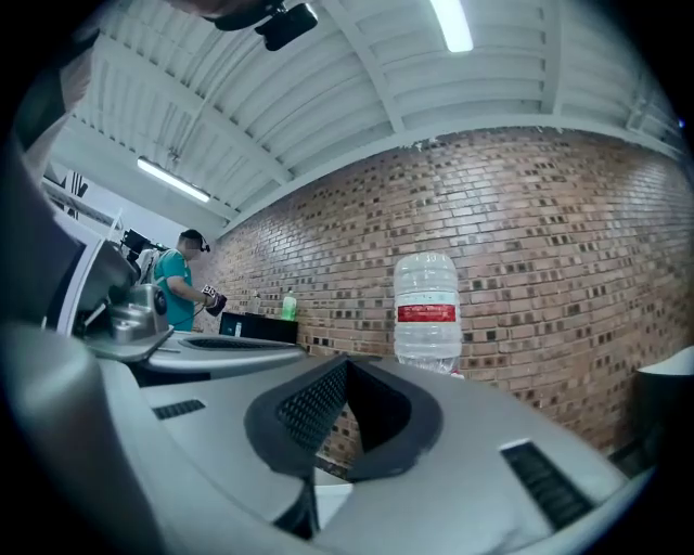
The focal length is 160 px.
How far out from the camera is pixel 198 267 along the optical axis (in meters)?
3.209

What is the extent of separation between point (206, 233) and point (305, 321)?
3.237 metres

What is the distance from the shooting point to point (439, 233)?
81.0 cm

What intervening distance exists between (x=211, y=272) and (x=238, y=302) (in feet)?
4.880

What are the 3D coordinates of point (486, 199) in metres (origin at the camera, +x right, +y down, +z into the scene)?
(0.789, -0.415, 0.711)

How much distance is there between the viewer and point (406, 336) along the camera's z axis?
1.630 ft

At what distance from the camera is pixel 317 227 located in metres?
1.308

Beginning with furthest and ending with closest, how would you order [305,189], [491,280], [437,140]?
1. [305,189]
2. [437,140]
3. [491,280]

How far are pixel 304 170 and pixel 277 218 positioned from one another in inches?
31.47

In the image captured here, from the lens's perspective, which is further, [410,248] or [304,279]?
[304,279]

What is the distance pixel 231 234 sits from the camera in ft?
7.954

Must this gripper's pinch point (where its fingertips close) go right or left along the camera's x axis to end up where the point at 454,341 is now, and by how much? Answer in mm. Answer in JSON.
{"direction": "right", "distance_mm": 349}

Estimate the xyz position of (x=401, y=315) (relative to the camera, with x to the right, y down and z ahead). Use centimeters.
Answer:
(18.8, 14.6, 53.4)

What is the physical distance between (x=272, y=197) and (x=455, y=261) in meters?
2.155

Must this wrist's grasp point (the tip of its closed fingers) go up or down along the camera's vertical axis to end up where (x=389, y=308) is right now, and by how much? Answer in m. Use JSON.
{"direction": "down", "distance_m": 0.132}

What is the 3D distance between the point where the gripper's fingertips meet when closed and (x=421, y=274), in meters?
0.485

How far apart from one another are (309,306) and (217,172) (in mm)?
2503

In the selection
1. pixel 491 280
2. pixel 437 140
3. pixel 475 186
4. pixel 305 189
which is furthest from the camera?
pixel 305 189

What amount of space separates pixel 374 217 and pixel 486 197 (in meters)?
0.697

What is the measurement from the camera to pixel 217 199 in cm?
237.4

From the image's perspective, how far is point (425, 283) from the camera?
50.1cm

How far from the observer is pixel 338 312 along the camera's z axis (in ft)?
3.224

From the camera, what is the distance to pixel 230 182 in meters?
2.050

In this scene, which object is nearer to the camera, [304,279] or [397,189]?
[397,189]

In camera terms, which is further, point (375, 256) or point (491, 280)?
point (375, 256)

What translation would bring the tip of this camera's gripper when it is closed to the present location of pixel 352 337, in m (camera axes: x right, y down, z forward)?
(0.043, 0.312, 0.784)

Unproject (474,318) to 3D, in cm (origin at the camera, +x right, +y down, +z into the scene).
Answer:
(58.4, 20.5, 62.4)
